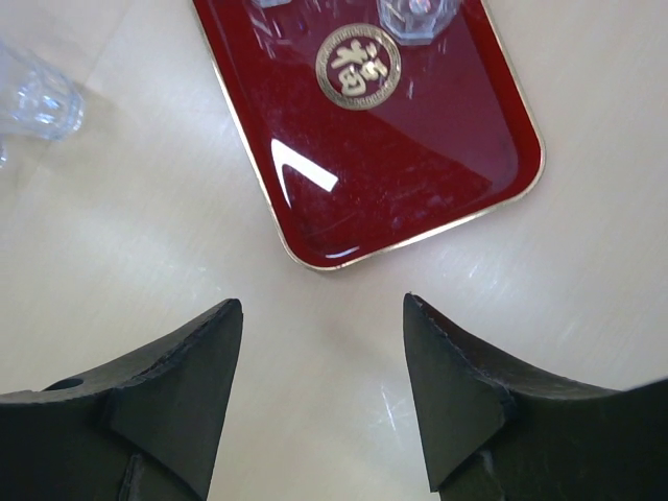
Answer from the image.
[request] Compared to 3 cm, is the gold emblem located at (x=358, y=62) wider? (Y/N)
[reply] Y
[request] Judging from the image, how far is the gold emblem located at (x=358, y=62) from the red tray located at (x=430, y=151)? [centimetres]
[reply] About 7.5 cm
